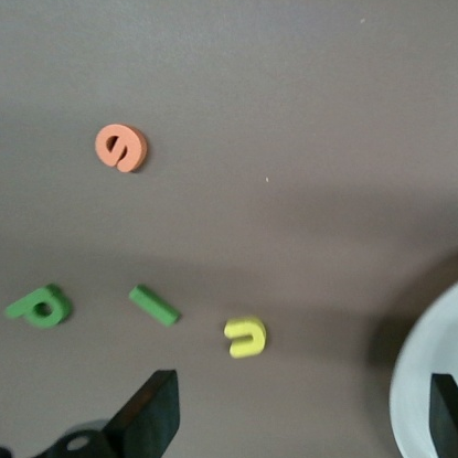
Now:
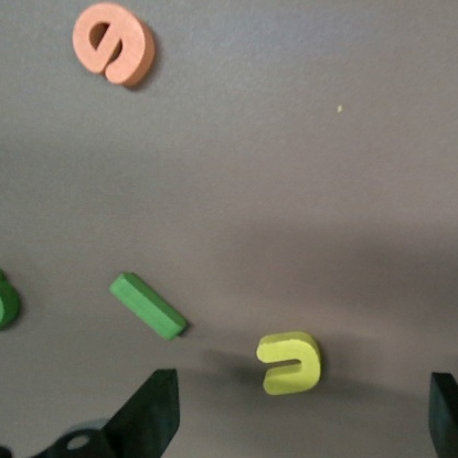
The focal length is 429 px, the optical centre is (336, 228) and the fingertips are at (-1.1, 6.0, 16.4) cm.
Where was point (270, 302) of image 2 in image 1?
[231, 299]
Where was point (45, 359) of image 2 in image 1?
[89, 341]
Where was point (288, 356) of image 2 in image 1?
[244, 333]
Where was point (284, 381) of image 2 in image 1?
[242, 349]
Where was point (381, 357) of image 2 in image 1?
[304, 327]
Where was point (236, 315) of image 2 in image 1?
[210, 307]
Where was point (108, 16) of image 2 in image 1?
[117, 131]
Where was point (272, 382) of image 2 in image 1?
[235, 350]
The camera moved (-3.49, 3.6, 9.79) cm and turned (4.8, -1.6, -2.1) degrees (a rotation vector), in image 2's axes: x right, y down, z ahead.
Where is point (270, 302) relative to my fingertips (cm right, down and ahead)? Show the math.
In image 1: (231, 299)
Lens distortion: small
Without the rotation = (231, 299) rotated by (-4.8, 1.6, 2.1) degrees = (239, 332)
Parallax in x = 239 - 270 = -31 px
Pixels from centre = 239 - 336 = -97 px
Depth = (focal length * move right - pixels from centre * move ahead) / parallax = (429 * (-3.49) - (-97) * 9.79) / (-31) = (-1497.21 - (-949.63)) / (-31) = -547.58 / (-31) = 17.7 cm
Right of the camera = (x - centre x) * depth / focal length = (270 - 336) * 17.7 / 429 = -2.7 cm
Down from the camera = (y - centre y) * depth / focal length = (302 - 228) * 17.7 / 429 = 3.1 cm
From the fingertips = (right, down, depth) - fingertips = (-2.7, 3.1, 17.7) - (-1.1, 6.0, 16.4) = (-1.6, -2.9, 1.3) cm
Is that point where the fingertips would close? no
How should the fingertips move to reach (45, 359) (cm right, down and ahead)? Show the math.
In image 1: (89, 341)
Lens distortion: small
Without the rotation = (89, 341) rotated by (-4.8, 1.6, 2.1) degrees = (94, 369)
Parallax in x = 94 - 45 = 49 px
Pixels from centre = 94 - 336 = -242 px
Depth = (focal length * move right - pixels from centre * move ahead) / parallax = (429 * (-3.49) - (-242) * 9.79) / 49 = (-1497.21 - (-2369.18)) / 49 = 871.97 / 49 = 17.8 cm
Right of the camera = (x - centre x) * depth / focal length = (45 - 336) * 17.8 / 429 = -12.1 cm
Down from the camera = (y - centre y) * depth / focal length = (359 - 228) * 17.8 / 429 = 5.4 cm
From the fingertips = (right, down, depth) - fingertips = (-12.1, 5.4, 17.8) - (-1.1, 6.0, 16.4) = (-11.0, -0.6, 1.4) cm
Is that point where the fingertips would close? no
